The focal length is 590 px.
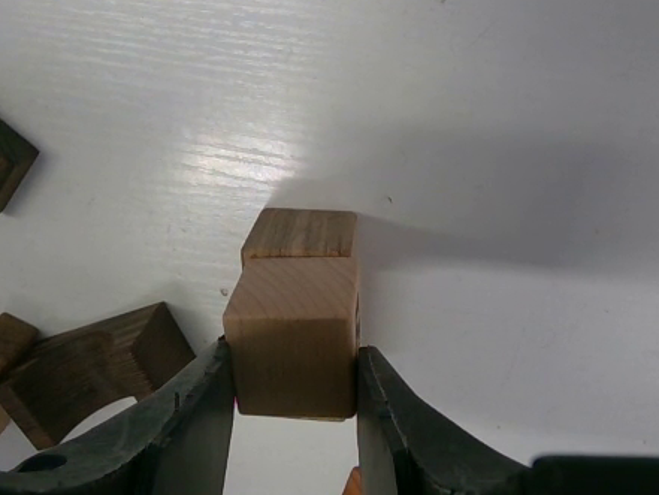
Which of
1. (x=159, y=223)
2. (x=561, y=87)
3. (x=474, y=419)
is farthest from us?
(x=474, y=419)

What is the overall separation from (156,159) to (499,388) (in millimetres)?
139

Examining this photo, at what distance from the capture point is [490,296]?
18.9cm

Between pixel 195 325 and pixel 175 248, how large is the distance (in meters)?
0.030

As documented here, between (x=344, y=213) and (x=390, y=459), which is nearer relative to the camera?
(x=390, y=459)

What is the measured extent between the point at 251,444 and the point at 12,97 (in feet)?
0.491

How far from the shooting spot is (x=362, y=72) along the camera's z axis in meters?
0.164

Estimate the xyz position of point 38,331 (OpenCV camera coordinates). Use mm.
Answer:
(-110, 31, 216)

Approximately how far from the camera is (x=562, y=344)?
19.4 cm

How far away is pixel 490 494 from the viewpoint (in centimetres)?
4.0

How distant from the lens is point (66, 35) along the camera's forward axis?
0.168 metres

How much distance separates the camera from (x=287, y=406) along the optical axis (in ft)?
0.462

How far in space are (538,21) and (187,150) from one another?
0.103 metres

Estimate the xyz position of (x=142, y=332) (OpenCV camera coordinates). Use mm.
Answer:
(-61, 28, 188)

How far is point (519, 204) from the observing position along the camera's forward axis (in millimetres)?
175

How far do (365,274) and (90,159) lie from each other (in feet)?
0.309

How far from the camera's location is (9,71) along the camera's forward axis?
0.174m

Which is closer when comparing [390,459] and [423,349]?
[390,459]

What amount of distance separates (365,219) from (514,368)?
0.246ft

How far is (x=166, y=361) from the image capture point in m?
0.194

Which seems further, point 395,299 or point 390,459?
point 395,299

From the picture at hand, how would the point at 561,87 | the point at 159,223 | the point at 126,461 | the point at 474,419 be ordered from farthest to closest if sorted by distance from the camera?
the point at 474,419 > the point at 159,223 > the point at 561,87 > the point at 126,461

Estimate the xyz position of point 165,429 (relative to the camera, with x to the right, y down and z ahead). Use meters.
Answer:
(-0.025, 0.028, 0.088)
